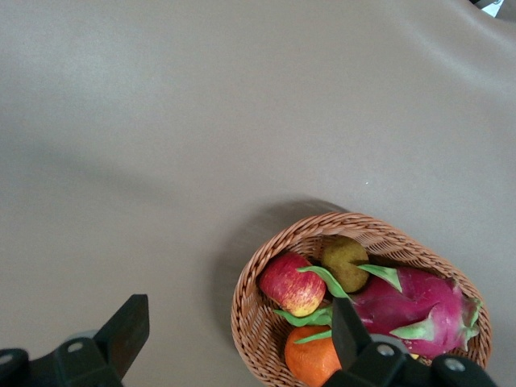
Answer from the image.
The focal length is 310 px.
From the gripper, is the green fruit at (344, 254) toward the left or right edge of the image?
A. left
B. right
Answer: B
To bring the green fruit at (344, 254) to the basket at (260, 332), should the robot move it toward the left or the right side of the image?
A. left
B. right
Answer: A
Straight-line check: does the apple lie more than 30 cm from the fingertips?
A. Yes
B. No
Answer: B
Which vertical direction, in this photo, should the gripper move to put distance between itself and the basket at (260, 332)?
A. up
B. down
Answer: A
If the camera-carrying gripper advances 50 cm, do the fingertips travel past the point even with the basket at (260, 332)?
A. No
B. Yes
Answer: B
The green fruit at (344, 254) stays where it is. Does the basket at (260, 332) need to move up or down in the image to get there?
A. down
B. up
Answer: B
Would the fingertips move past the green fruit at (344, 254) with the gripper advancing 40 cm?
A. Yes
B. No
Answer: A
